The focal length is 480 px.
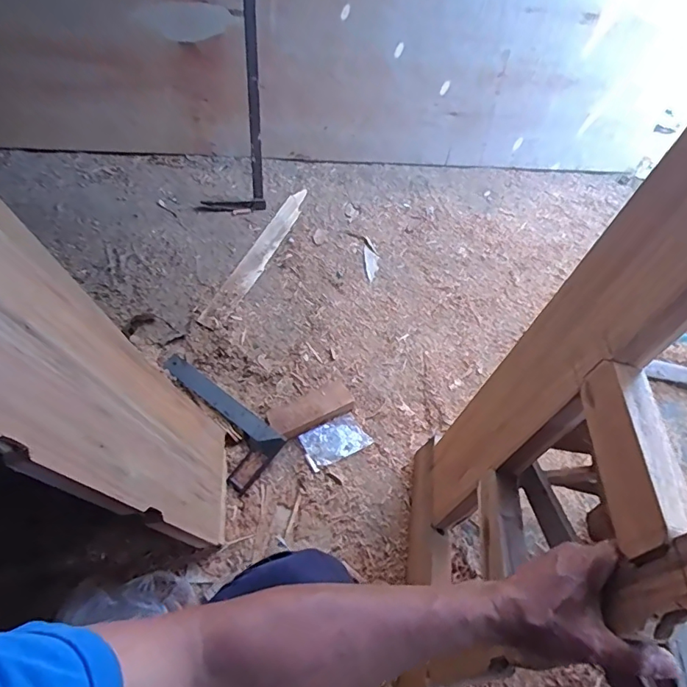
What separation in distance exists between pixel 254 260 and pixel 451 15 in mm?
849

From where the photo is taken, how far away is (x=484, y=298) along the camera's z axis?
4.083ft

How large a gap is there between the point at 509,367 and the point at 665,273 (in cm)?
26.3

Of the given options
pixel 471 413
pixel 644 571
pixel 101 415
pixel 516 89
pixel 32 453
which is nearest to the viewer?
pixel 644 571

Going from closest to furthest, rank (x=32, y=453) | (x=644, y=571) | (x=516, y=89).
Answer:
(x=644, y=571), (x=32, y=453), (x=516, y=89)

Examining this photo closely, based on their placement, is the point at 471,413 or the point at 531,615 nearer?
the point at 531,615

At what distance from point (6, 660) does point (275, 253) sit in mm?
1062

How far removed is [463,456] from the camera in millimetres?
714

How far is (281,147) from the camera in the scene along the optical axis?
1.400 metres

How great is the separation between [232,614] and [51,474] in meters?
0.280

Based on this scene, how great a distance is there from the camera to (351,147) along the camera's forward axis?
146.3 centimetres

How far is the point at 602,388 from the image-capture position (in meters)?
0.435

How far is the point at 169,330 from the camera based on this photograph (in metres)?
1.088

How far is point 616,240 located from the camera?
0.476 m

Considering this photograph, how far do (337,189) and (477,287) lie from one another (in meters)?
0.519

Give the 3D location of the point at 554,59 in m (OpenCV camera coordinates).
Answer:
(0.640, -0.860, 1.437)

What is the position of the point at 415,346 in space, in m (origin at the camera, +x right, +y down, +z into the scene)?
(0.170, 0.006, 1.124)

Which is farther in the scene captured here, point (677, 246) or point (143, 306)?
point (143, 306)

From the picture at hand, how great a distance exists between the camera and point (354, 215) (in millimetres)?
1346

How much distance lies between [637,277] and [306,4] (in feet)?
3.655

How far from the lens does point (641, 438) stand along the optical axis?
0.378m

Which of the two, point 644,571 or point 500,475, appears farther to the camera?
point 500,475

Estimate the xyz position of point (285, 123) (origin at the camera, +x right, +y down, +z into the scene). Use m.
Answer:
(-0.165, -0.627, 1.357)
